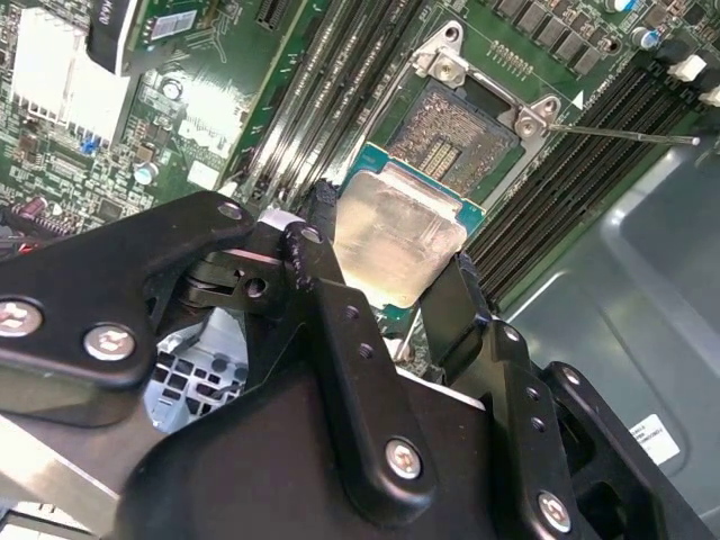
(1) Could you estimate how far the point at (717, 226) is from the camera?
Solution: 17.8 centimetres
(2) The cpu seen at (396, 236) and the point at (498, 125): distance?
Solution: 9.6 centimetres
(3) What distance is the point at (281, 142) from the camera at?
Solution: 20.8 centimetres
